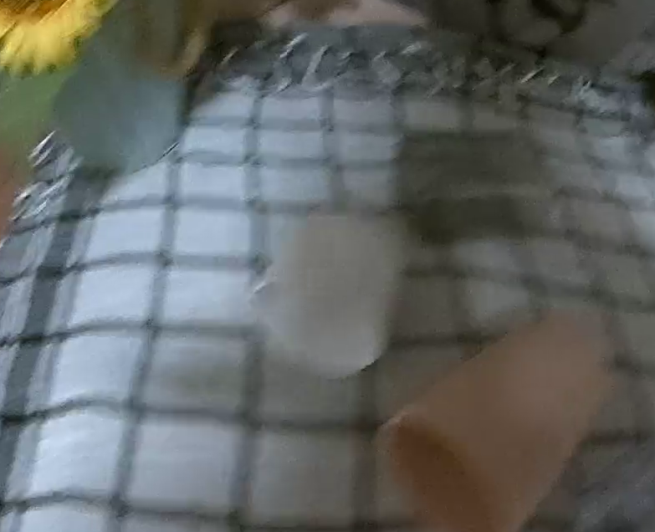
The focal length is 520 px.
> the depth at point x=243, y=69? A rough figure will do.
Approximately 0.46 m.
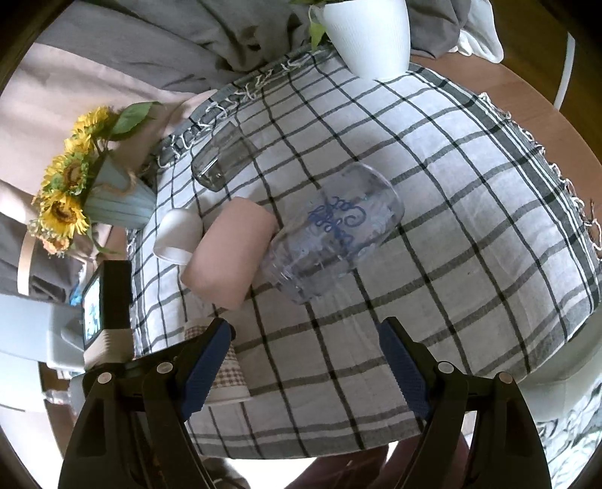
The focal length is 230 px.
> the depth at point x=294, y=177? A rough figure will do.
Approximately 0.28 m.
